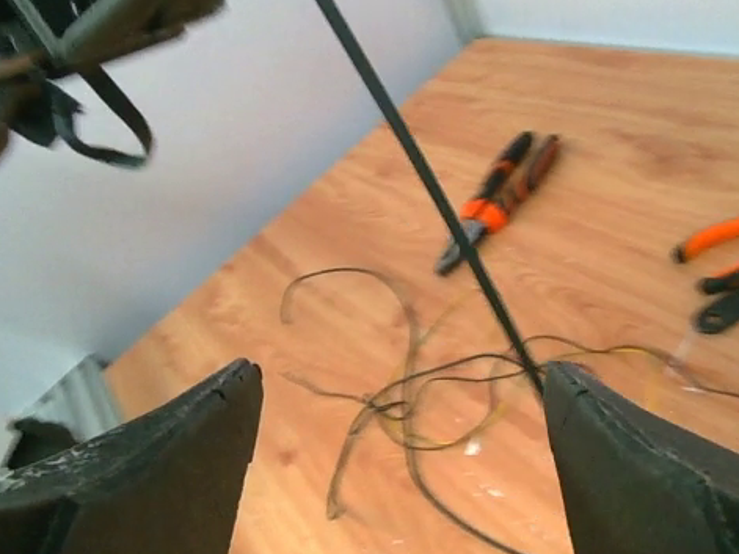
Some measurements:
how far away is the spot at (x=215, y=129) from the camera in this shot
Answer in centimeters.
80.8 centimeters
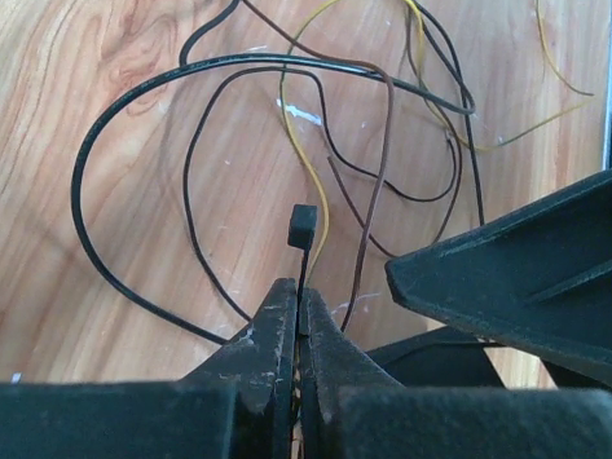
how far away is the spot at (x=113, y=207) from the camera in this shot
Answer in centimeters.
17.2 centimeters
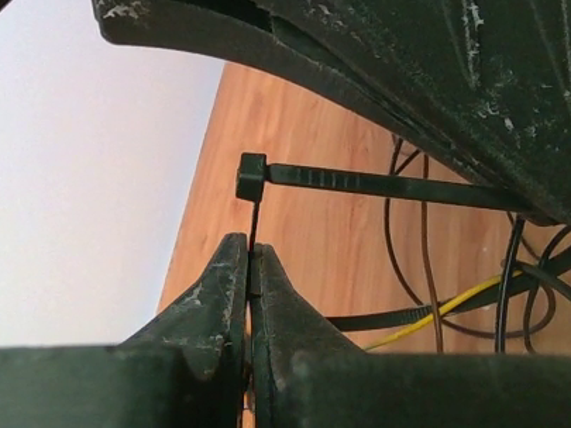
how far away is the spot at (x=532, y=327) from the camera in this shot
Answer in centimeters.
24.1 centimeters
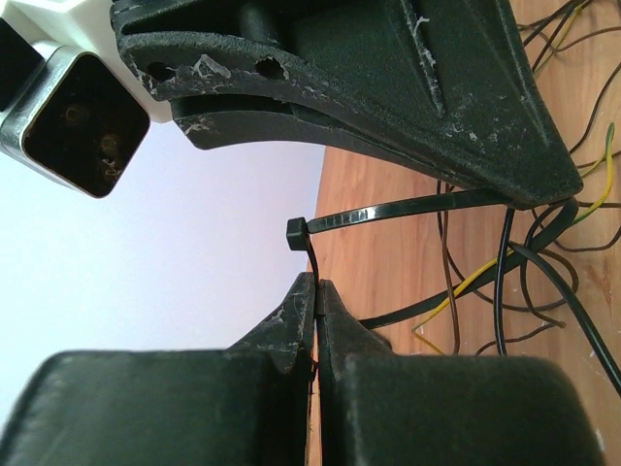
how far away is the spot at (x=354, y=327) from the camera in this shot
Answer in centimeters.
9.3 centimeters
